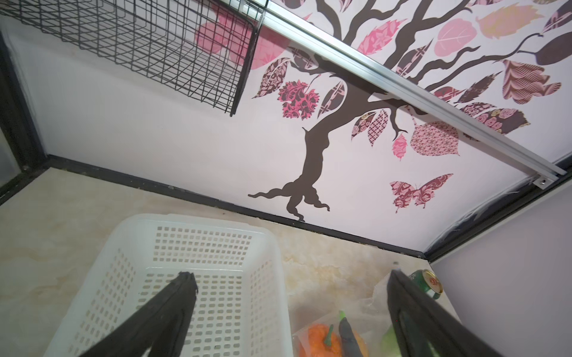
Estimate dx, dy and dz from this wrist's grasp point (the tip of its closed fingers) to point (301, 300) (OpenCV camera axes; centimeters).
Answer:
(2.8, 22.1, 35.1)

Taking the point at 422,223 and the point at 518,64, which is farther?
the point at 422,223

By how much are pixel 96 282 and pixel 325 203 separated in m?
0.506

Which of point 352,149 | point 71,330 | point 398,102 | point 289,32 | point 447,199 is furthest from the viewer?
point 447,199

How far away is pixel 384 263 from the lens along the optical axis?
24.84 inches

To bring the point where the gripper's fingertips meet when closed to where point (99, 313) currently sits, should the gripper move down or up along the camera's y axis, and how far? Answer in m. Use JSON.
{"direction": "down", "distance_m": 0.121}

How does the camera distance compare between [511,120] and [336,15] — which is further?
[511,120]

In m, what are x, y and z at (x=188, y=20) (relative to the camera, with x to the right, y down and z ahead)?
(-0.157, -0.217, 0.310)

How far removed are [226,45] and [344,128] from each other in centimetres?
28.8

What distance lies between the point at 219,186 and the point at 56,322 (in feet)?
1.084

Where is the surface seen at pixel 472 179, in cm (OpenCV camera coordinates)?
(54.3, 2.8, 59.0)

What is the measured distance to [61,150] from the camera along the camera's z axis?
1.431 feet

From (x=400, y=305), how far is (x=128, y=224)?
36.7 cm

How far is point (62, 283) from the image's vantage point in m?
0.305

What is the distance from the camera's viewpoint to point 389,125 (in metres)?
0.464

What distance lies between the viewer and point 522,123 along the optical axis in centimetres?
46.6

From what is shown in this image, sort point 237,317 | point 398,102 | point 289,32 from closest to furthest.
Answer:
1. point 289,32
2. point 237,317
3. point 398,102

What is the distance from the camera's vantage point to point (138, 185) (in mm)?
480

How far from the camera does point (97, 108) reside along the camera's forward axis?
39.2 cm

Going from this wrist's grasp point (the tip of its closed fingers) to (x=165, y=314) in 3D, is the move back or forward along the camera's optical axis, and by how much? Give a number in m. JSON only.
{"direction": "back", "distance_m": 0.020}

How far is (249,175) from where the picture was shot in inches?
20.65

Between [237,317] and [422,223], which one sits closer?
[237,317]

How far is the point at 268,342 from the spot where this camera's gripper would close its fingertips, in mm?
295

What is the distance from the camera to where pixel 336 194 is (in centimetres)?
59.6

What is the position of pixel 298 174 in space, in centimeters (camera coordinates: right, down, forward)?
(2.6, 1.1, 53.7)

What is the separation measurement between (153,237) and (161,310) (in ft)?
1.085
